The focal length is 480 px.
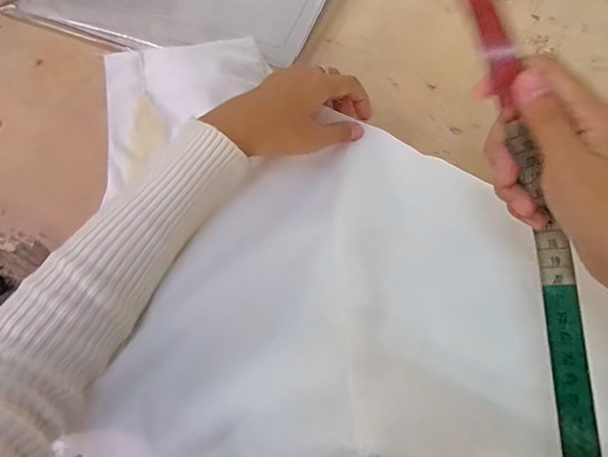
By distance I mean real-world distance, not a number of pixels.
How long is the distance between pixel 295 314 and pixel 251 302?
30mm

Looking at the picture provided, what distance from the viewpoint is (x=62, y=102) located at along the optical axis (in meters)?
0.42

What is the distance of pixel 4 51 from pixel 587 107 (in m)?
0.51

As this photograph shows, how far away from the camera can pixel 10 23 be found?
47.4 centimetres

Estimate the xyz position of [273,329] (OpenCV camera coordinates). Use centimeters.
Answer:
(-1.8, 6.0, 31.3)

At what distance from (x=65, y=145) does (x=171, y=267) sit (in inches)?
6.38

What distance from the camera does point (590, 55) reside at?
40.9 cm

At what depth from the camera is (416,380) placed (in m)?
0.30

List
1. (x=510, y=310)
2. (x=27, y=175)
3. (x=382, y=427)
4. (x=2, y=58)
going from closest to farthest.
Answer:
(x=382, y=427), (x=510, y=310), (x=27, y=175), (x=2, y=58)

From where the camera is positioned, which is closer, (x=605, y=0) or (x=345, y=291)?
(x=345, y=291)

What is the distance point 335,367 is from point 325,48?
0.921ft

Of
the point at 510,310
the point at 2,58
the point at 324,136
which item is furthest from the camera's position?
the point at 2,58

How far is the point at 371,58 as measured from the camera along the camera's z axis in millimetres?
427

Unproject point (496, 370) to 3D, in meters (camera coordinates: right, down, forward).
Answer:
(0.115, 0.081, 0.301)

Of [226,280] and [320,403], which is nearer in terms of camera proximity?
[320,403]

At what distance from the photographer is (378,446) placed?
271 mm

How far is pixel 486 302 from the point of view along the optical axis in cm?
31.9

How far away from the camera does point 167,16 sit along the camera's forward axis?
43.9 centimetres

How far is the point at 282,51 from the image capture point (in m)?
0.42

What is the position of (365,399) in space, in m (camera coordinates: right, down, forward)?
(0.035, 0.093, 0.287)

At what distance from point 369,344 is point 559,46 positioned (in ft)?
1.05

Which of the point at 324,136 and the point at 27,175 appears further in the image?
the point at 27,175

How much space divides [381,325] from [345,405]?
0.178 feet
